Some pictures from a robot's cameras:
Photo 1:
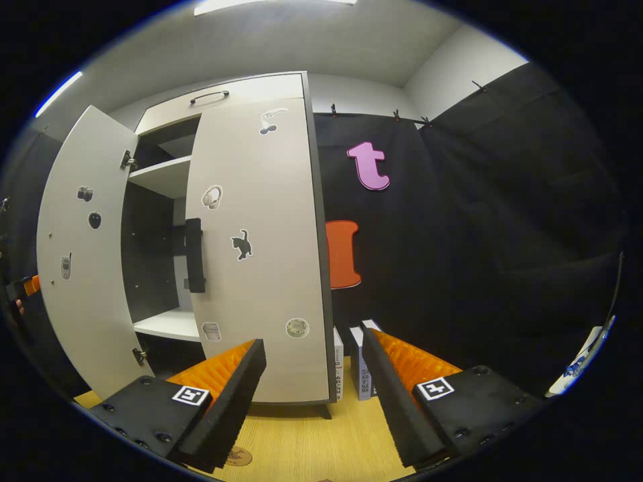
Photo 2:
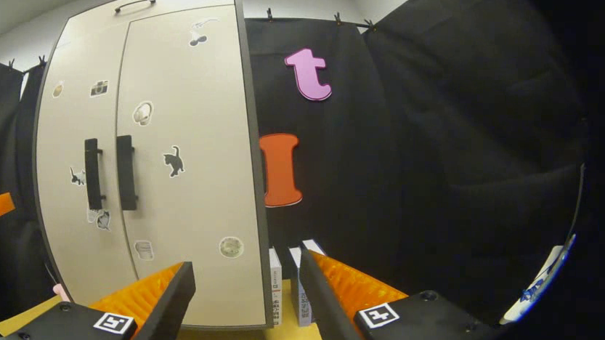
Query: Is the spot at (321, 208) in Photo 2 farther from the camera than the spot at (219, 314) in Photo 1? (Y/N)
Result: Y
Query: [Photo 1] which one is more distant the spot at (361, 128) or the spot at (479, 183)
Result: spot at (361, 128)
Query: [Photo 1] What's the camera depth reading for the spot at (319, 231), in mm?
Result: 367
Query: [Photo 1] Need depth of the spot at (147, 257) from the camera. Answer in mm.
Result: 490
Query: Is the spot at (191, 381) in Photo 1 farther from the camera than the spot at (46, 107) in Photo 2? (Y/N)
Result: N
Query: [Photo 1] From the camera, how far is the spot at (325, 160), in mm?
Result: 885
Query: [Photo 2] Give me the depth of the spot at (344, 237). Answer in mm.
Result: 981
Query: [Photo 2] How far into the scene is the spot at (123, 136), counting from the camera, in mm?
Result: 287
